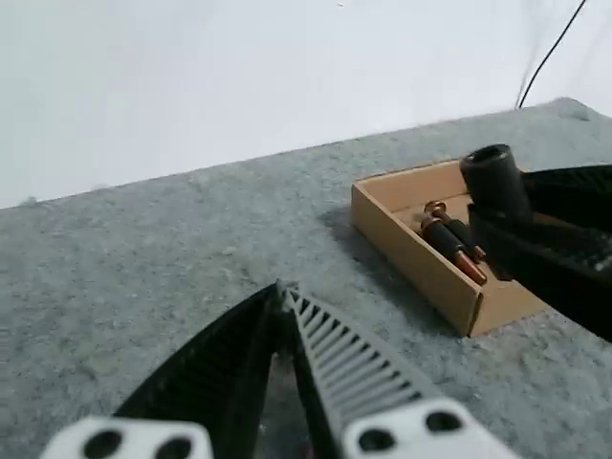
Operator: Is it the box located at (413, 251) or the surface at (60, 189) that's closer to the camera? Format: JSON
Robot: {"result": "box located at (413, 251)"}
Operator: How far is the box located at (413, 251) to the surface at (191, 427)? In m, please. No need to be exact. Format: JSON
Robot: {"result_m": 0.24}
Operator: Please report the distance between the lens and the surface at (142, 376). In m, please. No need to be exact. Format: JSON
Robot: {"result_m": 0.25}
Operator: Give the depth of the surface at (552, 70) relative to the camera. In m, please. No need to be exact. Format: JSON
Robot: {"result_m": 0.64}
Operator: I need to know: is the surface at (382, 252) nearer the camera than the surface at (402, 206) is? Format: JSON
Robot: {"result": true}
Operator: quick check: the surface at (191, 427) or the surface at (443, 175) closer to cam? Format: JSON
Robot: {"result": "surface at (191, 427)"}
